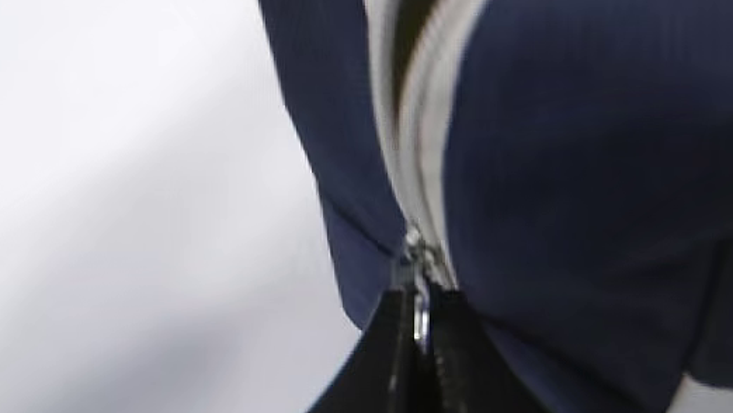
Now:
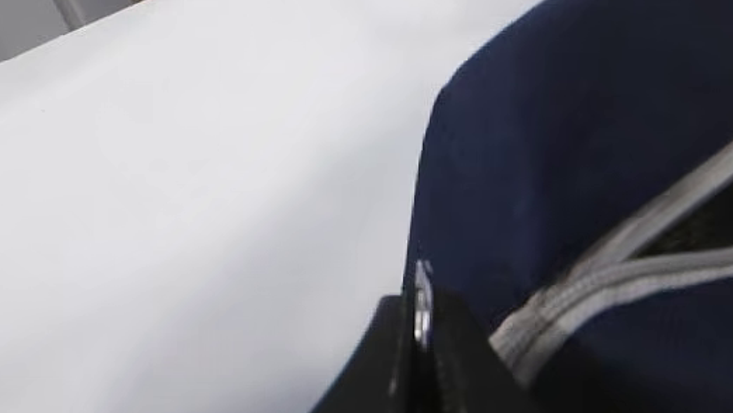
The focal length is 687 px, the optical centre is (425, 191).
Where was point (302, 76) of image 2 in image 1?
[164, 9]
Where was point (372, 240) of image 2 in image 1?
[254, 163]
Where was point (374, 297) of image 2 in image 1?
[259, 221]
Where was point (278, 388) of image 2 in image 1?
[147, 338]
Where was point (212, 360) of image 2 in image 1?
[65, 320]
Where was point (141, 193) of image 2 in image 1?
out of view
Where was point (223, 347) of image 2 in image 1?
[78, 304]
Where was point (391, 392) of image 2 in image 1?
on the gripper
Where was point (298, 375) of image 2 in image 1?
[171, 320]
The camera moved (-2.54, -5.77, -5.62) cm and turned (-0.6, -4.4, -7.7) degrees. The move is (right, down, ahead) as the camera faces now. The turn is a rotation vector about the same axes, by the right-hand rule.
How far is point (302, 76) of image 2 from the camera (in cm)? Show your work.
Match in image 1: (164, 9)
Lens distortion: small
Without the rotation = (164, 9) rotated by (0.6, 4.4, 7.7) degrees = (248, -23)
Parallax in y = -23 - 76 = -99 px
Pixels from centre = -23 - 191 = -214 px
Depth = (focal length * move down - pixels from centre * move ahead) / parallax = (687 * (-5.77) - (-214) * (-5.62)) / (-99) = (-3963.99 - 1202.68) / (-99) = -5166.67 / (-99) = 52.2 cm
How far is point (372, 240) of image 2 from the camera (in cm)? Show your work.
Match in image 1: (254, 163)
Lens distortion: small
Without the rotation = (254, 163) rotated by (0.6, 4.4, 7.7) degrees = (314, 137)
Parallax in y = 137 - 240 = -103 px
Pixels from centre = 137 - 191 = -54 px
Depth = (focal length * move down - pixels from centre * move ahead) / parallax = (687 * (-5.77) - (-54) * (-5.62)) / (-103) = (-3963.99 - 303.48) / (-103) = -4267.47 / (-103) = 41.4 cm
